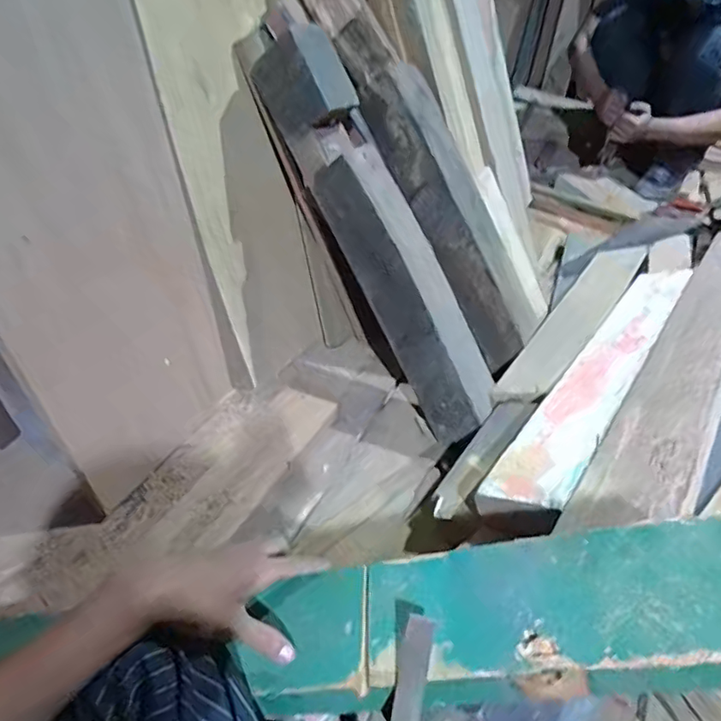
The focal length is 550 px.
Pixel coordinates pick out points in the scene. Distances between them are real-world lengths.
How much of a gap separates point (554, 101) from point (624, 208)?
670 mm

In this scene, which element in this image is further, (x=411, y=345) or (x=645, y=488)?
(x=411, y=345)

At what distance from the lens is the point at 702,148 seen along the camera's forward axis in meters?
1.581

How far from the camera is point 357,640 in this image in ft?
1.454

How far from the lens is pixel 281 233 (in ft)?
3.342

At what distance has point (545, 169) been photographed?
170.2cm

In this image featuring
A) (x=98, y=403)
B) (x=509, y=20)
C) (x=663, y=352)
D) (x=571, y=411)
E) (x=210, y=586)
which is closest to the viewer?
(x=210, y=586)

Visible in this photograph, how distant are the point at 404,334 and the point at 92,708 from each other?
2.204 feet

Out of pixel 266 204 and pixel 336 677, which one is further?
pixel 266 204

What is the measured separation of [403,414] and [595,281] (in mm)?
508

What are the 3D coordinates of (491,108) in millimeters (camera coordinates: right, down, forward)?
(268, -514, 1115)

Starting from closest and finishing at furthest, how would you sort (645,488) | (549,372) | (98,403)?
(645,488)
(549,372)
(98,403)

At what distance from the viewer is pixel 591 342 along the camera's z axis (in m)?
0.919

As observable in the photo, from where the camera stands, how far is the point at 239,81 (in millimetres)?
827

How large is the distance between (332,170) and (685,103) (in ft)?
3.755

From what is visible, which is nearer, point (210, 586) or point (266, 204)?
point (210, 586)

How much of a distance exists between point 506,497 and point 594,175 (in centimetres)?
123.6

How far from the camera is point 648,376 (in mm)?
768

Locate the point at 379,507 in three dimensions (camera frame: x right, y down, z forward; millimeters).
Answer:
(31, 233, 869)

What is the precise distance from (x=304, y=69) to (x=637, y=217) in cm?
106.2

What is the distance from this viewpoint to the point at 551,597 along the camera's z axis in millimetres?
411

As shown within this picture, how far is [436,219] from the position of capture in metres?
0.953

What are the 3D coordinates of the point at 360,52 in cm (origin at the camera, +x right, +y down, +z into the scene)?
(-0.1, -49.9, 88.8)
